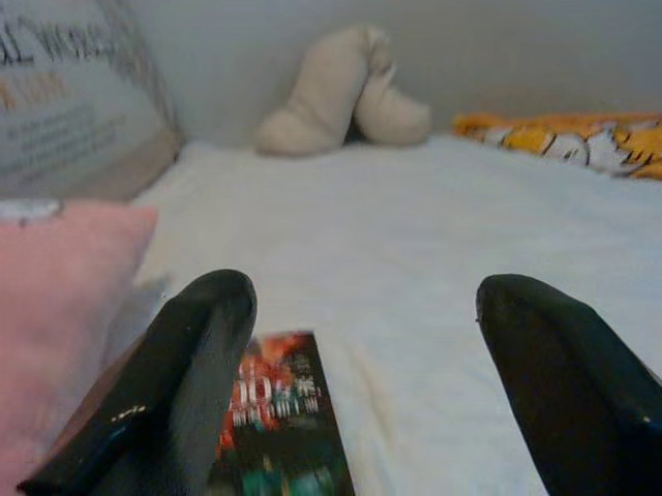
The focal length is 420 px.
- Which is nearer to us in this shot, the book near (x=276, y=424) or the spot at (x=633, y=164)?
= book near (x=276, y=424)
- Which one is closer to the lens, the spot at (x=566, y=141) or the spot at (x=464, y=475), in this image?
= spot at (x=464, y=475)
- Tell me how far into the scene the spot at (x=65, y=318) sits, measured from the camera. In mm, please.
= 285
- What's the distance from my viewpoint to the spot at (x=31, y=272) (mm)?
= 270
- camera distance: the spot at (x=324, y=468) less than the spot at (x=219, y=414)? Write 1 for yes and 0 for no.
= 0
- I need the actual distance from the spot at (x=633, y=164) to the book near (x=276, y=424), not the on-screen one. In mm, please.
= 884
